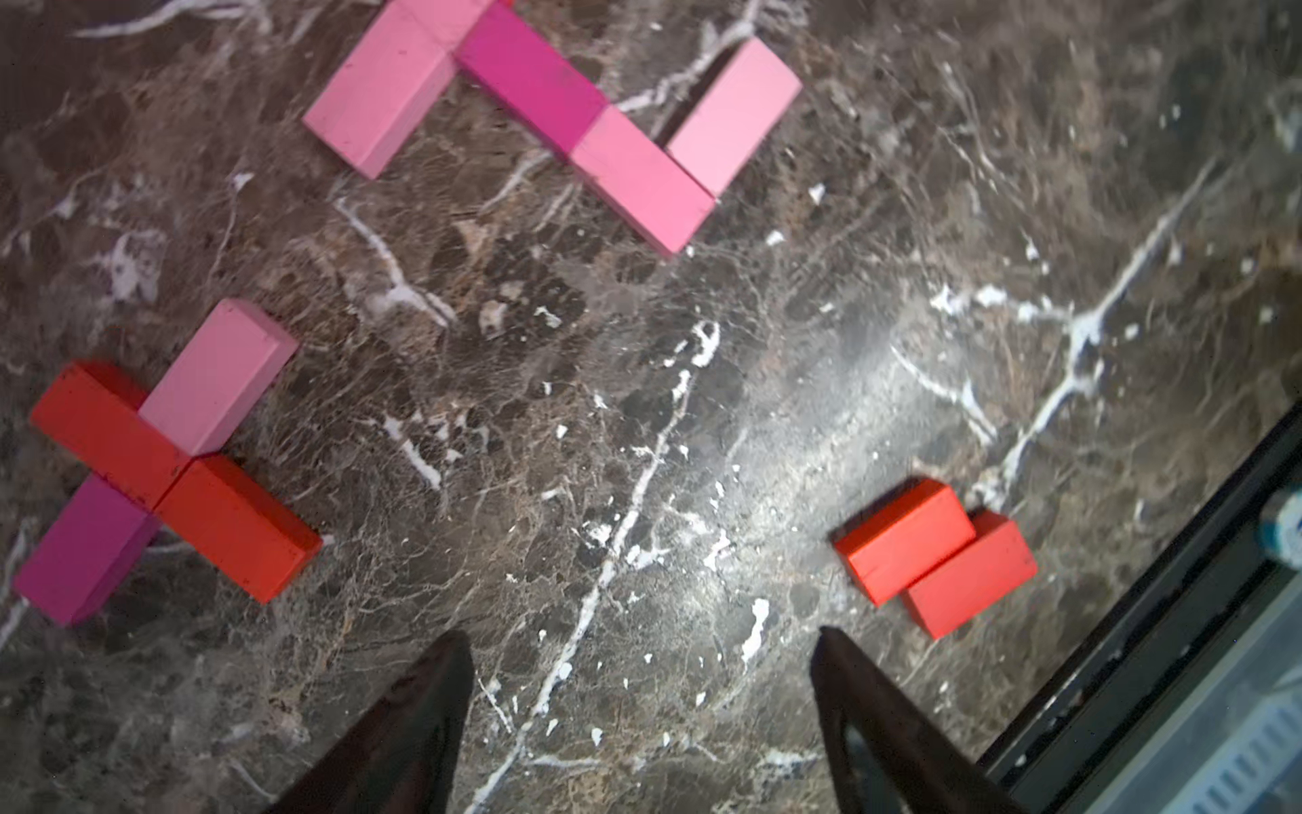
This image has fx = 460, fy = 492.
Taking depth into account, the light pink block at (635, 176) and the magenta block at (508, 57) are 6.9 centimeters apart.
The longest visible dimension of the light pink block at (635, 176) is 6.0 centimeters.
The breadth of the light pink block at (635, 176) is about 3.1 centimeters.
